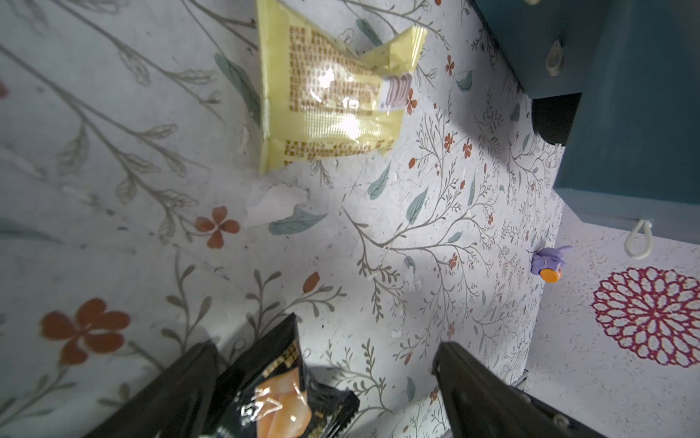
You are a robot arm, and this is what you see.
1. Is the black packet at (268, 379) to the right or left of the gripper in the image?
left
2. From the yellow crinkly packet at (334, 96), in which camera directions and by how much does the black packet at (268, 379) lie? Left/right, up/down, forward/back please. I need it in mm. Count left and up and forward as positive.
[26, -102, 8]
